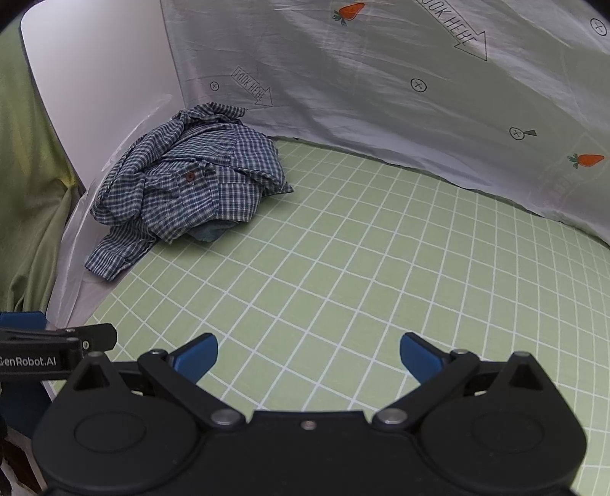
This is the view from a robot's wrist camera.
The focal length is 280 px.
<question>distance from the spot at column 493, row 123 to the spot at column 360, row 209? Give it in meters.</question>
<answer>0.284</answer>
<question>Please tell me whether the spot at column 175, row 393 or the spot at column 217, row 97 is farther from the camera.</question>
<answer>spot at column 217, row 97</answer>
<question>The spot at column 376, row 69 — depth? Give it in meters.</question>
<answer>0.412</answer>
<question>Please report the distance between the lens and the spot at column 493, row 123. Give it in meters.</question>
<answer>0.359</answer>
